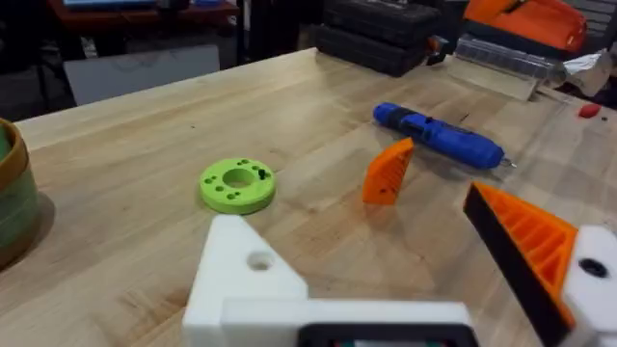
Physically, the blue pen-shaped electric screwdriver at (466, 146) is about twenty-three centimetres in length.
From where the picture was taken, the blue pen-shaped electric screwdriver at (466, 146) is about fifty-one centimetres away.
A grasp on the blue pen-shaped electric screwdriver at (466, 146) requires a jaw opening of about four centimetres.
